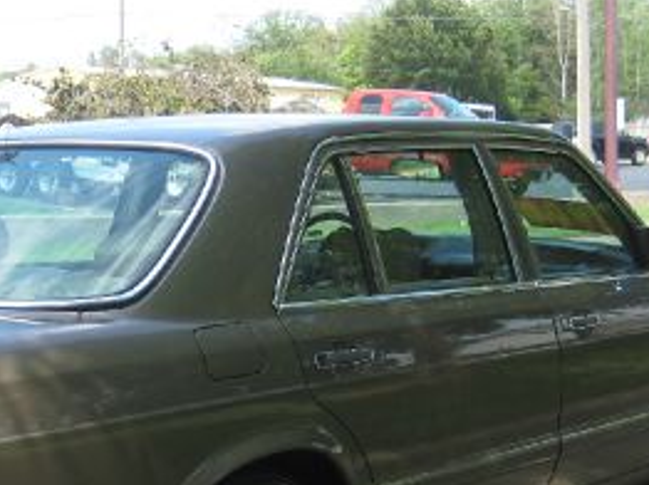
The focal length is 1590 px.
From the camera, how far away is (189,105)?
23732 mm

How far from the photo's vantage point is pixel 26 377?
3.51 m

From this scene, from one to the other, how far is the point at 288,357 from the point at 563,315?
1401mm

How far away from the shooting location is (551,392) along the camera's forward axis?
512 cm

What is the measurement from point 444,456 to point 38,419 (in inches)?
60.4

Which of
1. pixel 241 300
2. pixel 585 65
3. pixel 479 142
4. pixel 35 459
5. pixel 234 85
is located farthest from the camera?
pixel 585 65

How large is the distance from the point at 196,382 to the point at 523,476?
1.53 metres

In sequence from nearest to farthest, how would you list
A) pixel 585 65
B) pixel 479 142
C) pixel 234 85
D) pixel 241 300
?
pixel 241 300 < pixel 479 142 < pixel 234 85 < pixel 585 65

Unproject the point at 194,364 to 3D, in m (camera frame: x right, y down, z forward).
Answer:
(-0.32, 0.30, 3.88)

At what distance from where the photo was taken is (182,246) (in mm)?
4103

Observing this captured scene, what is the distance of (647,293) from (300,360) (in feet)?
6.58

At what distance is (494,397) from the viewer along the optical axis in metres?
4.86

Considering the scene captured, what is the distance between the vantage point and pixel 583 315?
5346mm

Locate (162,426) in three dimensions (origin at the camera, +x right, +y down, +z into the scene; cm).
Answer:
(-38, 44, 374)

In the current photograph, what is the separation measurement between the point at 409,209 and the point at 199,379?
129 cm

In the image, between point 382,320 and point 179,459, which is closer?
point 179,459

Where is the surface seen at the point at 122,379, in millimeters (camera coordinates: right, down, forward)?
(-472, 321, 3689)

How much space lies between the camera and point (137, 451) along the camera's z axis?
12.1 feet

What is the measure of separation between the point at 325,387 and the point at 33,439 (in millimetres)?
993

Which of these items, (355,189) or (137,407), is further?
(355,189)

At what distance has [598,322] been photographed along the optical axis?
541cm

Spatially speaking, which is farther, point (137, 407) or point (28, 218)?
point (28, 218)

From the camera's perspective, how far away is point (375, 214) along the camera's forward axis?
4.72 metres
